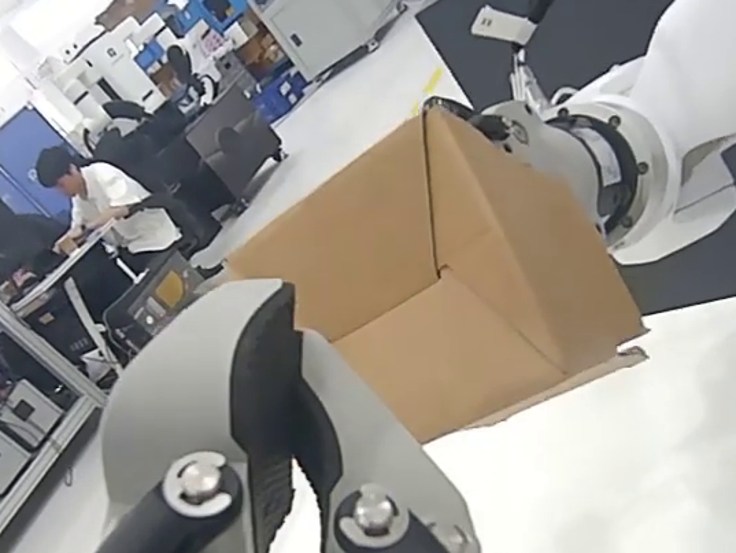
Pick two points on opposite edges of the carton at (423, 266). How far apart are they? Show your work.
Real span ≈ 7.9 cm
Endpoints: (348, 164), (527, 405)
Span in pixels = √((527 − 348)² + (405 − 164)²) = 300 px
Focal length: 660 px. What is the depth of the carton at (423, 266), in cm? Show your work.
Depth = focal length × real span / span in pixels = 660 × 7.9 / 300 = 17.4 cm
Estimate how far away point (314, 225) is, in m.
0.18
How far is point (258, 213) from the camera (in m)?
4.27
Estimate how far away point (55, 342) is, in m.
3.42
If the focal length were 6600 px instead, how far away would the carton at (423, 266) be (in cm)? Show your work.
Depth = focal length × real span / span in pixels = 6600 × 7.9 / 300 = 173.8 cm
